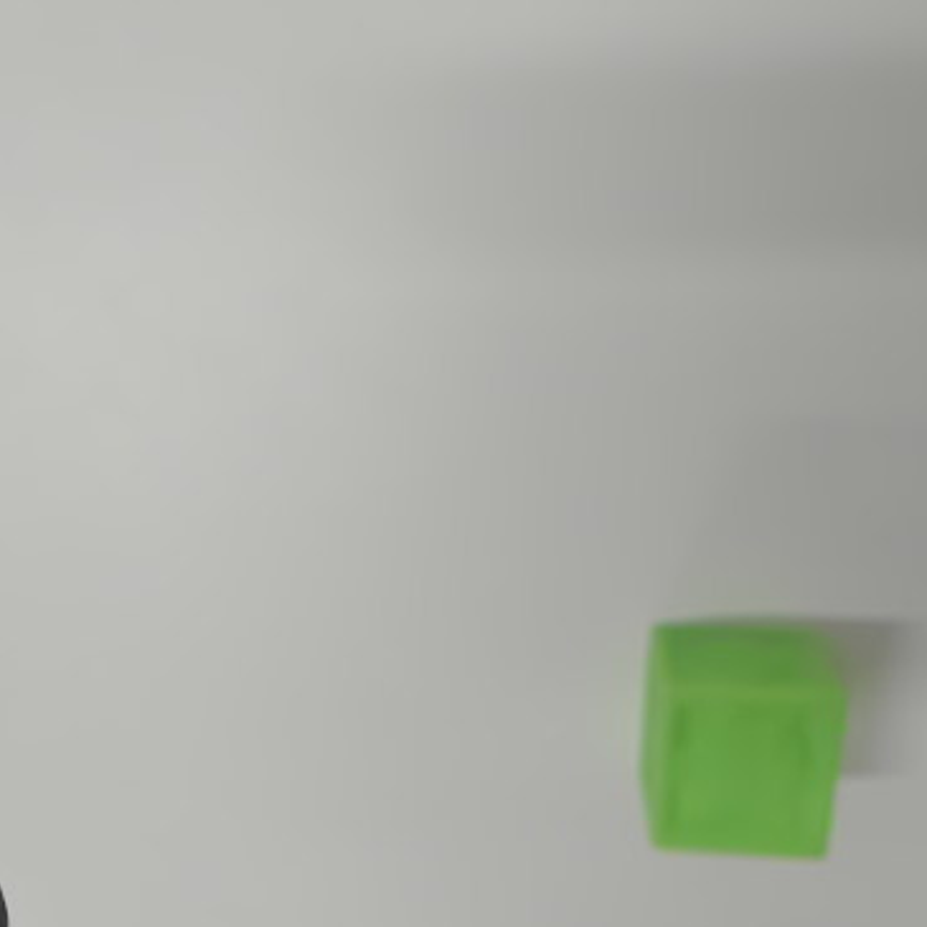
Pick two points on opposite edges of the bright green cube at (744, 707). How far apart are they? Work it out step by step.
True span ≈ 7.5 cm
Opposite edges: (744, 623), (744, 854)
Apparent span = 854 − 623 = 231 px
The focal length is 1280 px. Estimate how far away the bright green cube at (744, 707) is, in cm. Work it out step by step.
Depth = focal length × true span ÷ apparent span = 1280 × 7.5 ÷ 231 = 41.6 cm
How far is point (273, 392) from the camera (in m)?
0.399
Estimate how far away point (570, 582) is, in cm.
41.8
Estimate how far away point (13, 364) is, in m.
0.397
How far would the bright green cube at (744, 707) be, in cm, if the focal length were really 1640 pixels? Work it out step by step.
Depth = focal length × true span ÷ apparent span = 1640 × 7.5 ÷ 231 = 53.2 cm
